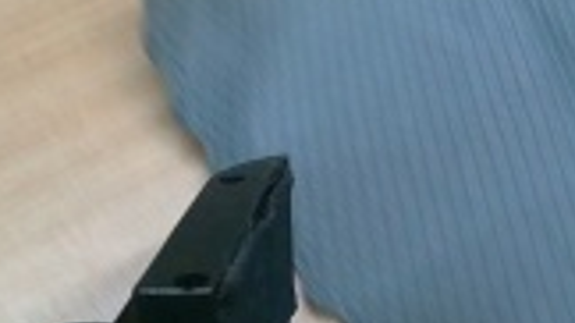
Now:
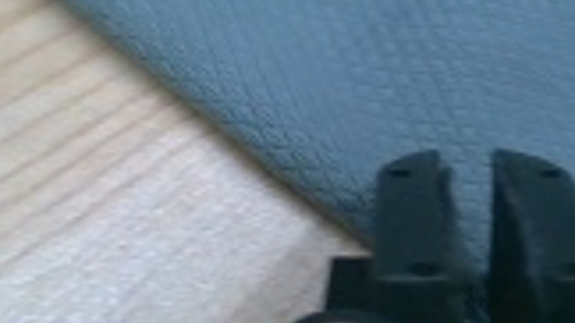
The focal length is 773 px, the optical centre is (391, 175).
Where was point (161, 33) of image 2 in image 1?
out of view
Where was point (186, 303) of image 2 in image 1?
out of view
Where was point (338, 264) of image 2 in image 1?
on the gripper
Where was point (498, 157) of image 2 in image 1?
on the gripper
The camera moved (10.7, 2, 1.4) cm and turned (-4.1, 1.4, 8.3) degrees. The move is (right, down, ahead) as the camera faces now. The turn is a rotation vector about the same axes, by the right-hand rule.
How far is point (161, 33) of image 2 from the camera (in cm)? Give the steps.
In image 1: out of view, so can't triangulate
Depth by eye ~ 12.5 cm
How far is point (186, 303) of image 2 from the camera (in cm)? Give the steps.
In image 1: out of view, so can't triangulate
Depth by eye ~ 10.9 cm
